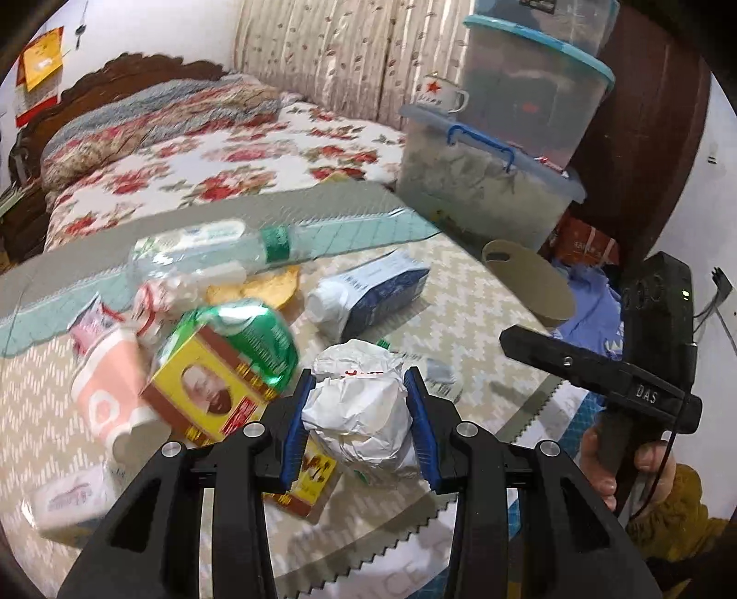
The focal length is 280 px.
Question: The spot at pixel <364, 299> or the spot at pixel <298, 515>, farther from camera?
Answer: The spot at pixel <364, 299>.

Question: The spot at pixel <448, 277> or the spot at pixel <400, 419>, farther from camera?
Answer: The spot at pixel <448, 277>.

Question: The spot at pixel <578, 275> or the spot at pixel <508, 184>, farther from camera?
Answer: The spot at pixel <578, 275>.

